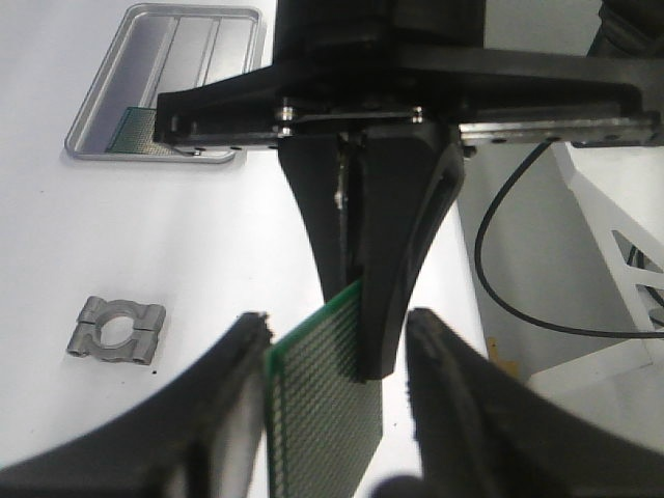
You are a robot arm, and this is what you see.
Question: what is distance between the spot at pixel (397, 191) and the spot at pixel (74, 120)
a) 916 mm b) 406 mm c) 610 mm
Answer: b)

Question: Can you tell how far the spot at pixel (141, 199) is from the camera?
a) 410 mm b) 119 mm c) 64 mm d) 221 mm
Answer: a)

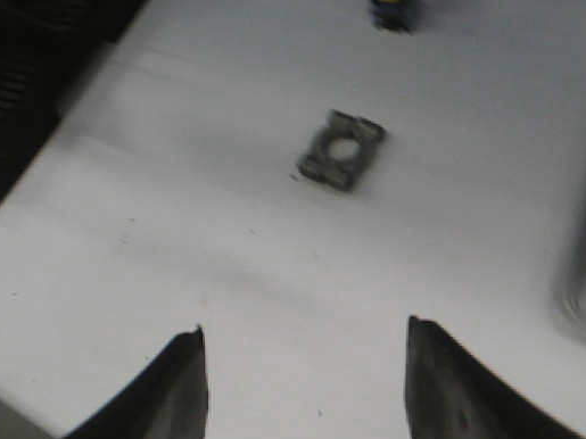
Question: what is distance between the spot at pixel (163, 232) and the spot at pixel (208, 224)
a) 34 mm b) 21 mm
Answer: a)

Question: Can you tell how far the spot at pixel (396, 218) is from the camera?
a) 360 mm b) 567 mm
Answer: a)

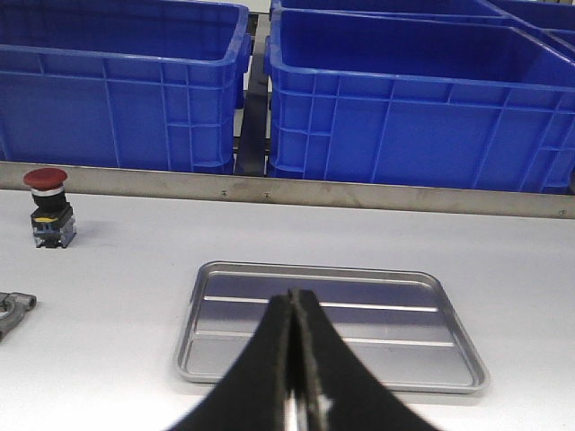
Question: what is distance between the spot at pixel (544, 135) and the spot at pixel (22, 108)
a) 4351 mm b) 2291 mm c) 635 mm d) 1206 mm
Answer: c)

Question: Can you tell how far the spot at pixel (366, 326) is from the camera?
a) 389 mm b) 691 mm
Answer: a)

